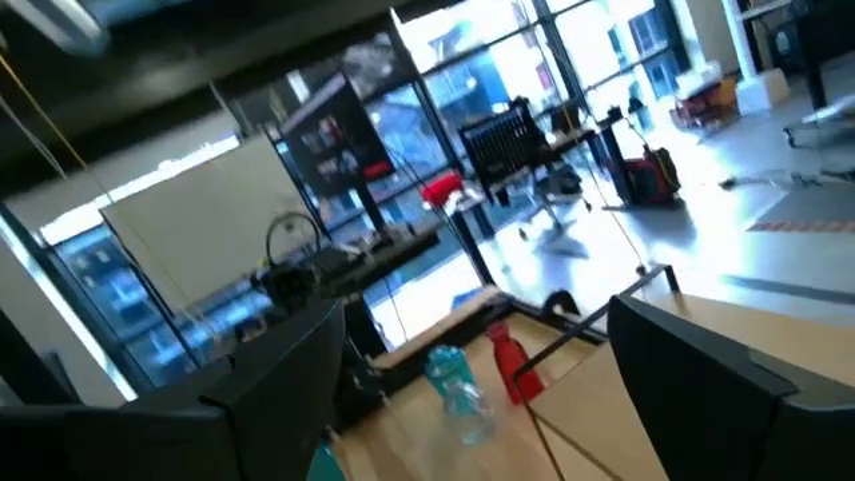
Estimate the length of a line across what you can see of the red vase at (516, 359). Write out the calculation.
Actual size ≈ 4.7 cm
Edges: (498, 368), (527, 354)
Size in pixels = √((527 − 498)² + (368 − 354)²) = 32 px
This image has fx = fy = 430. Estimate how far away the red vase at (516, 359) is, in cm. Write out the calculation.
Depth = focal length × actual size ÷ size in pixels = 430 × 4.7 ÷ 32 = 63.2 cm
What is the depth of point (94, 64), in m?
3.02
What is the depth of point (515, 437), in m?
0.57
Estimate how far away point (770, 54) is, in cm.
433.0
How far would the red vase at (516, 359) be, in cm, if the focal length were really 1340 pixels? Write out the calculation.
Depth = focal length × actual size ÷ size in pixels = 1340 × 4.7 ÷ 32 = 196.8 cm
